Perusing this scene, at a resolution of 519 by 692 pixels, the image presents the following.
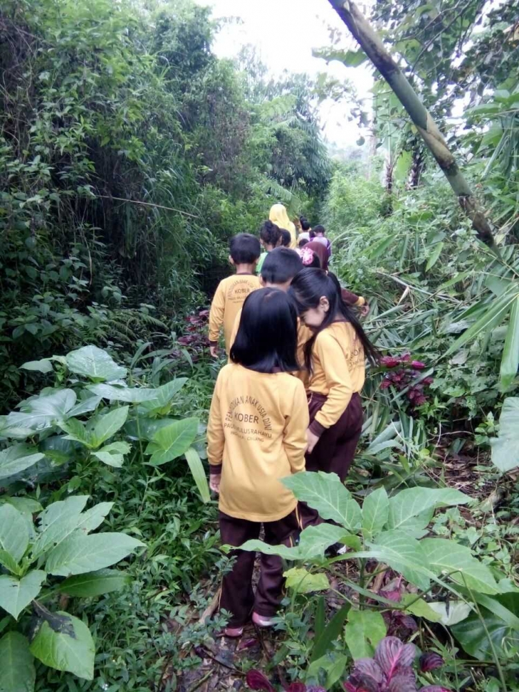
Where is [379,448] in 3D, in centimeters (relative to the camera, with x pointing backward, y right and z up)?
(-298, 74, -63)

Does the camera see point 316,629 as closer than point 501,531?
Yes

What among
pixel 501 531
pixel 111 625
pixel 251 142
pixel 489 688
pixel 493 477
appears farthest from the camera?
pixel 251 142

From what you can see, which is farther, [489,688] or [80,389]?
[80,389]

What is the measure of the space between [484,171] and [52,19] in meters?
3.47

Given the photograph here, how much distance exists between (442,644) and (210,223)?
6.30 meters

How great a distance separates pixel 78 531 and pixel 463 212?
87.1 inches

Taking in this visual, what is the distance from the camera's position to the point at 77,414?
89.3 inches

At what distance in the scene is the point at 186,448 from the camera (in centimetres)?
227

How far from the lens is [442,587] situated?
162 cm

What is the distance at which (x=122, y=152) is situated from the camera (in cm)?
423

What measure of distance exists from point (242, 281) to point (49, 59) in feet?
7.72

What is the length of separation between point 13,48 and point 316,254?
2.84 m

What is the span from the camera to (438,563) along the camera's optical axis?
1.29m

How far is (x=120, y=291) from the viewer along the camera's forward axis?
4516mm

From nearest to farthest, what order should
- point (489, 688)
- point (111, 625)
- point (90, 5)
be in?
point (489, 688), point (111, 625), point (90, 5)

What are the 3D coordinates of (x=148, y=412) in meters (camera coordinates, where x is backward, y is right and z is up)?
(-2.59, -0.60, -0.36)

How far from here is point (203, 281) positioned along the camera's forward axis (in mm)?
7184

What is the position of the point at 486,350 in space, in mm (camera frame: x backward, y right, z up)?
(-3119, 1473, -29)

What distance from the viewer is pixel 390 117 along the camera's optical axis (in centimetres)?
270

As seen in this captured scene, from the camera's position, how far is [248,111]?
8.56 meters

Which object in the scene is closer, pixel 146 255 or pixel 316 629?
pixel 316 629

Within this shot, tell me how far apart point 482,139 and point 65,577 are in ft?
10.5
